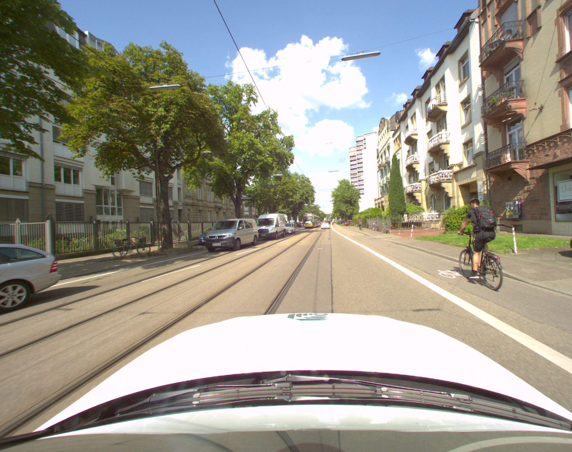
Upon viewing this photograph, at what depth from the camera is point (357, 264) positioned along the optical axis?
8339 mm

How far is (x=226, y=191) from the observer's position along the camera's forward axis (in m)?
26.6

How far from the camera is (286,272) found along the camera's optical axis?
751cm

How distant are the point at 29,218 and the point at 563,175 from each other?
106ft

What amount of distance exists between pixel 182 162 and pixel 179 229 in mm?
8301

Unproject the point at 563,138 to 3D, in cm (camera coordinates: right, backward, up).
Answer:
(1344, -1086, 415)

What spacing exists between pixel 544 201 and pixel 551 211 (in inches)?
26.8

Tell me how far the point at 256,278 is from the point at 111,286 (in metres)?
3.94

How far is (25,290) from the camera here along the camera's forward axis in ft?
19.0

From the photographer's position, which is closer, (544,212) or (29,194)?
(544,212)

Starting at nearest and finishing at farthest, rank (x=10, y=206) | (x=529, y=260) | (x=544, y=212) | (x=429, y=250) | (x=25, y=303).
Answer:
(x=25, y=303)
(x=529, y=260)
(x=429, y=250)
(x=544, y=212)
(x=10, y=206)

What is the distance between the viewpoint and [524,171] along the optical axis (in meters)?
13.1

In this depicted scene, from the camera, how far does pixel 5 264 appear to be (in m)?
5.63

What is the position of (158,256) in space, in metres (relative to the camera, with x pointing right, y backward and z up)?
(-7.32, -15.07, -1.72)

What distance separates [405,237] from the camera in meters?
17.2

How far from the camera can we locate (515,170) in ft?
46.4

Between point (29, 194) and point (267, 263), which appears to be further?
point (29, 194)

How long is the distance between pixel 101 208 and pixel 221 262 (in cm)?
2057

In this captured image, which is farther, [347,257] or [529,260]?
[347,257]

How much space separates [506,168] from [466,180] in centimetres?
453

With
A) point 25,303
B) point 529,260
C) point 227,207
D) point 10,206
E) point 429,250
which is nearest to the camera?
point 25,303

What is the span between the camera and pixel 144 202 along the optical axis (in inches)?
1145

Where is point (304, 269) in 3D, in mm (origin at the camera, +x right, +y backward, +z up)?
(587, -7762, -1353)
